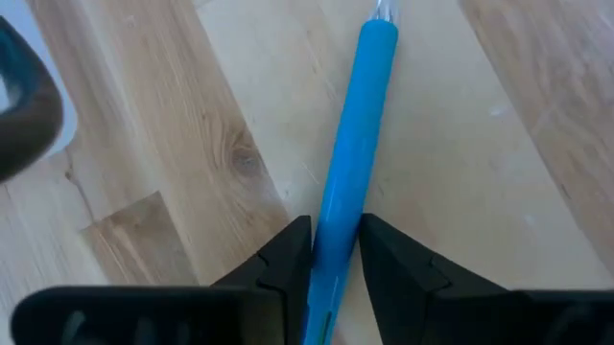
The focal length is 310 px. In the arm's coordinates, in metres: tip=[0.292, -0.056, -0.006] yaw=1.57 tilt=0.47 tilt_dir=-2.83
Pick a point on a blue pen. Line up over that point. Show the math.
Blue pen: pixel (346, 188)
Going straight down, the gripper lands at: (337, 230)
Error right in the image ≈ 0.004 m
Error up in the image ≈ 0.014 m
Image right, in the arm's axes = (cos(yaw), sin(yaw)) = (cos(1.57), sin(1.57)) = (0.001, 1.000)
Image up, in the arm's axes = (-sin(yaw), cos(yaw)) = (-1.000, 0.001)
Move = error right * image right + error up * image up = 0.004 * (0.001, 1.000) + 0.014 * (-1.000, 0.001) = (-0.014, 0.004) m
Target = tip + move = (0.292, -0.056) + (-0.014, 0.004) = (0.278, -0.052) m
Length of the move = sqrt((-0.014)^2 + 0.004^2) = 0.015 m
Lined up already (within 0.02 m)? 0.015 < 0.02, so yes
